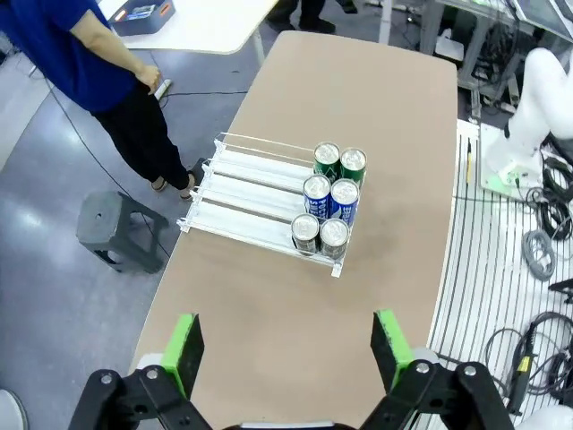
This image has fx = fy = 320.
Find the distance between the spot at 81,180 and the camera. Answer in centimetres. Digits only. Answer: 194.2
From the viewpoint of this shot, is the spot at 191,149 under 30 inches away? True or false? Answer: false
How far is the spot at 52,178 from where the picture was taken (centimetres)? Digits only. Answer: 199.0
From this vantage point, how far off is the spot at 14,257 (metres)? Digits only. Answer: 1.768
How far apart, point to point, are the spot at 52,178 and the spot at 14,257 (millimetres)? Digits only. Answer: 675
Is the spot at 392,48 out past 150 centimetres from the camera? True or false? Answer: false
